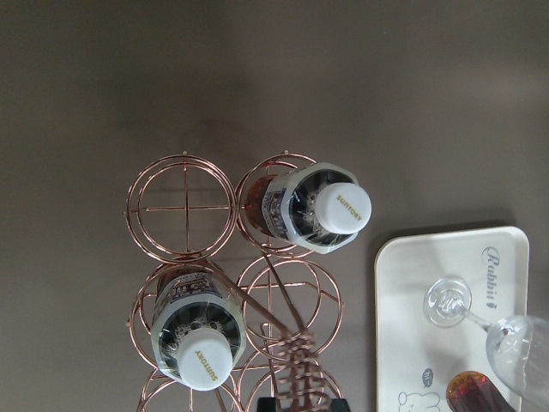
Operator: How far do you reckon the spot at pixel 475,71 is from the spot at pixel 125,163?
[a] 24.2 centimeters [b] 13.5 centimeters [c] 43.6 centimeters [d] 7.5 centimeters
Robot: c
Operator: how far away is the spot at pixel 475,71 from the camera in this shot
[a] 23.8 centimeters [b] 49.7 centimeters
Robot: b
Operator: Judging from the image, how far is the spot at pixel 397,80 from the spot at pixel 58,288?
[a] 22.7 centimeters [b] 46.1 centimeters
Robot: b
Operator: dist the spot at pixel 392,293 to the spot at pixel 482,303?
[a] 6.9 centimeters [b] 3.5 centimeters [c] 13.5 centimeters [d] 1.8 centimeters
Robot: c
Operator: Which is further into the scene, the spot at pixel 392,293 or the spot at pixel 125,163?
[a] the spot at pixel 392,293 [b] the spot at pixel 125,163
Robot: a
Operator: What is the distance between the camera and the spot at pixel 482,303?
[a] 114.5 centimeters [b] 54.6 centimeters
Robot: b
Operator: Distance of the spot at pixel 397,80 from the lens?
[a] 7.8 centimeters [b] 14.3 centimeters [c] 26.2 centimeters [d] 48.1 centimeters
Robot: d
